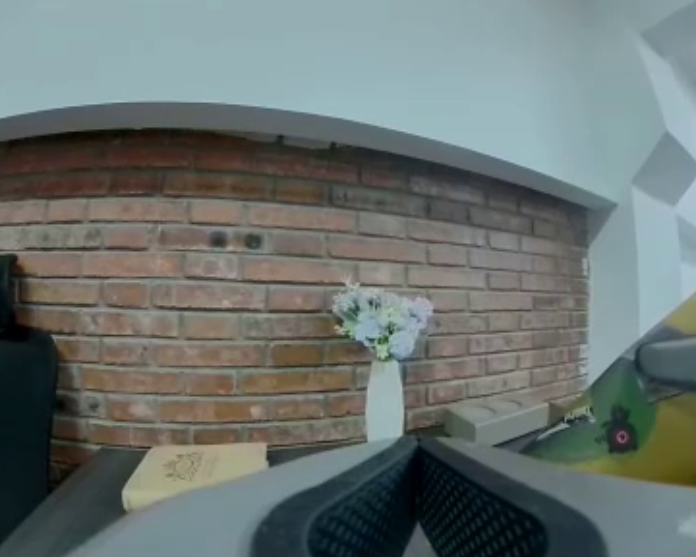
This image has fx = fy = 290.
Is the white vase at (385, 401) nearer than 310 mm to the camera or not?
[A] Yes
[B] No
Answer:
[B]
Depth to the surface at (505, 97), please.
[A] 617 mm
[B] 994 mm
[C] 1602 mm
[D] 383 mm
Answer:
[A]
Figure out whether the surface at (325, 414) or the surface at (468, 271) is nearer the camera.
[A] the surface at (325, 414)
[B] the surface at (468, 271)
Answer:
[A]
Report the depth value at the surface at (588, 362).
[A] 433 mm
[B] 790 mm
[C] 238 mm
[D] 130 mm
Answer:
[B]
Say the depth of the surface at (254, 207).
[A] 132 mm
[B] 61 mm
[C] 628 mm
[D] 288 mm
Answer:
[C]
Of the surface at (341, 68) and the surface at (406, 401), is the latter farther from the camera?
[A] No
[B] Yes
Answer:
[B]
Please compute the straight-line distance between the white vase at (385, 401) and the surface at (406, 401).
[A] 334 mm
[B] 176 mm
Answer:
[B]
